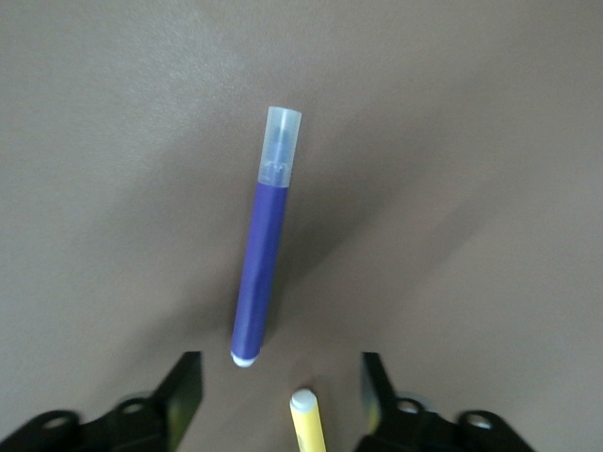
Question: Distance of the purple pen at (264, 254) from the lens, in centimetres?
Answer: About 17.7 centimetres.

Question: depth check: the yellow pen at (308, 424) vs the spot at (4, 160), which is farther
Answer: It would be the yellow pen at (308, 424).

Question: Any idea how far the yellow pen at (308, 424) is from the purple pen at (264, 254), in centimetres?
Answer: Somewhere around 10.9 centimetres.

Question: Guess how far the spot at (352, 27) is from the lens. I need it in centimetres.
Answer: It's about 16.8 centimetres away.

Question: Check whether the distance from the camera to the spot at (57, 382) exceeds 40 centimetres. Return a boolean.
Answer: False

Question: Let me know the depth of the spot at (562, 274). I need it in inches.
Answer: Estimated at 9.0 inches.

